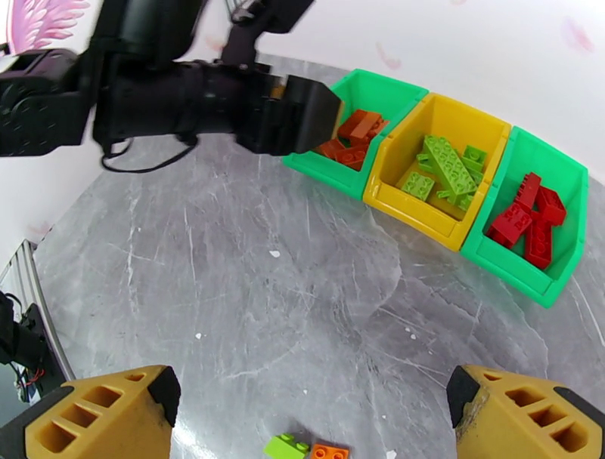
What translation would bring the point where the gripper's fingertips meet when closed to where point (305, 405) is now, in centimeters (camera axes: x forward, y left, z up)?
(17.3, 0.6, -11.4)

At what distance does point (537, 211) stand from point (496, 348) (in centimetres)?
18.5

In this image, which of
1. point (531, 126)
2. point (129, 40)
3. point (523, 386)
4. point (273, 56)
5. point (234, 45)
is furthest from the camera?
point (273, 56)

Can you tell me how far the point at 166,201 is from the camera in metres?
0.44

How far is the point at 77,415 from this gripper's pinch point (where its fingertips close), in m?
0.07

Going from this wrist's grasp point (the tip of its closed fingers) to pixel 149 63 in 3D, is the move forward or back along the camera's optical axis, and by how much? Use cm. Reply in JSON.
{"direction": "forward", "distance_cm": 6.2}

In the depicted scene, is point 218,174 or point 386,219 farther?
point 218,174

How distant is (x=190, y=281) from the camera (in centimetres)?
35.7

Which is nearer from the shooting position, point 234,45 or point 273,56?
point 234,45

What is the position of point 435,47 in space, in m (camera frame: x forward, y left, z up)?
(0.438, -0.213, 0.314)

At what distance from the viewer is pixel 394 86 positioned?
395 millimetres

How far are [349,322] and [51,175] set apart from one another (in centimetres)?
64.5

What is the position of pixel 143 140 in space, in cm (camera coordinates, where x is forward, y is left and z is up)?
(55.5, 33.8, 18.3)

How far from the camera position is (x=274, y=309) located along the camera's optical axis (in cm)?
32.3

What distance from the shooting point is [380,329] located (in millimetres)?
294

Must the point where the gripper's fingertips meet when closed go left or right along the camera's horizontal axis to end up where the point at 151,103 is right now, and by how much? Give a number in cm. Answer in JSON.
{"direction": "left", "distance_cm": 10.1}

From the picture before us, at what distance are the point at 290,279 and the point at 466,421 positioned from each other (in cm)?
27.5

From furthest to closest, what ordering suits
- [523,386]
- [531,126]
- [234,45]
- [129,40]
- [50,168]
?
1. [50,168]
2. [531,126]
3. [234,45]
4. [129,40]
5. [523,386]

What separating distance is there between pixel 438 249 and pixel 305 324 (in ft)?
0.54

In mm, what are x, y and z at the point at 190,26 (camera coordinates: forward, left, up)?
(142, 69, 118)

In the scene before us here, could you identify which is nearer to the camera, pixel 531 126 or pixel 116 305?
pixel 116 305

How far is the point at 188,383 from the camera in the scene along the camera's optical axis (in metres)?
0.29

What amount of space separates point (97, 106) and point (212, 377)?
26.9 cm

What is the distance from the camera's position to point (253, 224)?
38.9 centimetres

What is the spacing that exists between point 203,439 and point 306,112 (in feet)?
1.04

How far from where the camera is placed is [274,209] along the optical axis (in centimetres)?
39.8

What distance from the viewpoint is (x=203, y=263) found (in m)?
0.37
